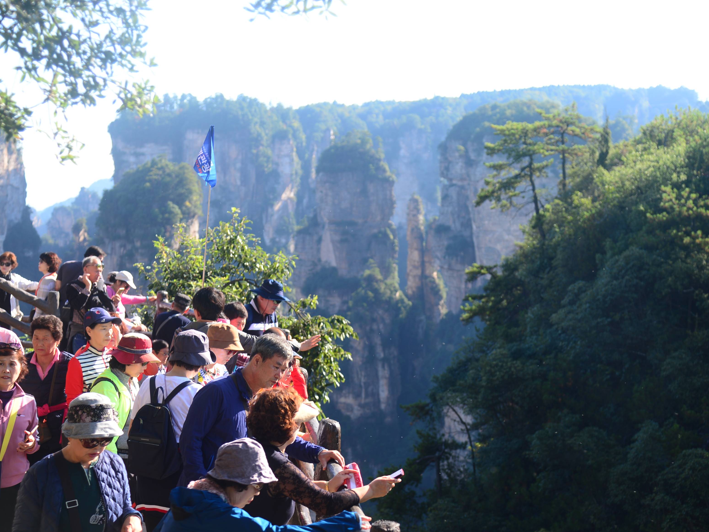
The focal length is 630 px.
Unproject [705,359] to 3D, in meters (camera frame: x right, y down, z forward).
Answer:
(8.80, 2.34, 15.85)

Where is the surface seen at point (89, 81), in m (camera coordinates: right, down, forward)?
(-1.20, -0.84, 2.84)

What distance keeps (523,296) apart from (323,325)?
17452 mm

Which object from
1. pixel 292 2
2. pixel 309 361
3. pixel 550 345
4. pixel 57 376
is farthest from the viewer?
pixel 550 345

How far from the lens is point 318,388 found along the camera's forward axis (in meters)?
9.75

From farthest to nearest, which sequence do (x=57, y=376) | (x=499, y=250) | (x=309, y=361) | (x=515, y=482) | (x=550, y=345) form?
1. (x=499, y=250)
2. (x=550, y=345)
3. (x=515, y=482)
4. (x=309, y=361)
5. (x=57, y=376)

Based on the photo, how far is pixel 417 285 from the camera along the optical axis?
6296cm

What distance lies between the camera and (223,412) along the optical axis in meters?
3.09

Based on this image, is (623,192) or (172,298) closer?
(172,298)

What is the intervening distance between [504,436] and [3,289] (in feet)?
51.8

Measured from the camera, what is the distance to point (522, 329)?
23.6 metres

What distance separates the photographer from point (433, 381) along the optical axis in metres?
24.2

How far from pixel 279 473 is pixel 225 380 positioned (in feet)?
2.19

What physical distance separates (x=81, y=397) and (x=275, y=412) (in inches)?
32.7

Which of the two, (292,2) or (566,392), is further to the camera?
(566,392)

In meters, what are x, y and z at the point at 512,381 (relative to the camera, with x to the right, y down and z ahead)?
(4.86, 3.57, 19.39)

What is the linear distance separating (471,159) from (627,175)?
124 feet

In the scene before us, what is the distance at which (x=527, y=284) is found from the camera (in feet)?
84.4

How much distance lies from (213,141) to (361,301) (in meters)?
49.9

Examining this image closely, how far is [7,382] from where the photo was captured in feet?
11.2

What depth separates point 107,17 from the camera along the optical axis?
9.01ft

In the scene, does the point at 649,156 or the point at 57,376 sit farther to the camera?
the point at 649,156

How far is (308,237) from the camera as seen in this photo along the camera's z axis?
2781 inches
